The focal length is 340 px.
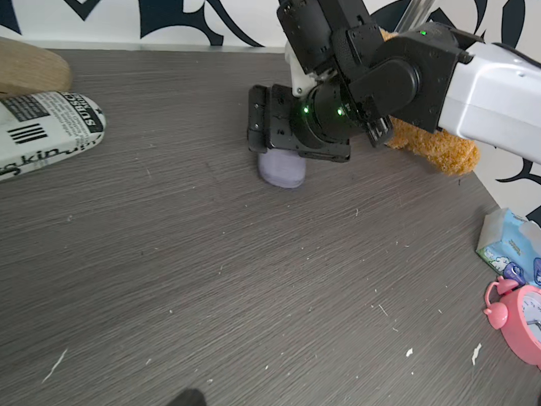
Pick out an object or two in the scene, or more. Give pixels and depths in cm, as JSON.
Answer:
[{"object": "lilac case", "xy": [281, 171], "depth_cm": 45.5}]

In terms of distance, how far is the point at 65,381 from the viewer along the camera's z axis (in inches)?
12.17

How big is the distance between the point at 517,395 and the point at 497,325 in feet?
0.293

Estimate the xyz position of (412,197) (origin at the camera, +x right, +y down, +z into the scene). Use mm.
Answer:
(240, -10, 539)

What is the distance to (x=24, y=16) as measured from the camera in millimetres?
490

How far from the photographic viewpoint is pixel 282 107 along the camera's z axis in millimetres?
389

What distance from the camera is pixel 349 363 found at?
14.35 inches

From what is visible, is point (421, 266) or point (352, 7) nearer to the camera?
point (352, 7)

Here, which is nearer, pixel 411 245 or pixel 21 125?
pixel 21 125

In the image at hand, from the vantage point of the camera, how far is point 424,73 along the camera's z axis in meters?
0.234

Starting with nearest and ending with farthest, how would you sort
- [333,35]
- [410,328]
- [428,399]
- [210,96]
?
[333,35] < [428,399] < [410,328] < [210,96]

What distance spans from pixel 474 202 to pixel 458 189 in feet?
0.133

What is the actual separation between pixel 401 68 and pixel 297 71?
124 millimetres

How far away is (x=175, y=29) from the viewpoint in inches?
22.39

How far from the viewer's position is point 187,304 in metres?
0.360

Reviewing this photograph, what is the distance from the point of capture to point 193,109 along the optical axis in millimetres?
500

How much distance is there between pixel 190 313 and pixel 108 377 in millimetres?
74

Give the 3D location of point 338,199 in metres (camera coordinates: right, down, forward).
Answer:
(0.102, -0.006, 0.489)
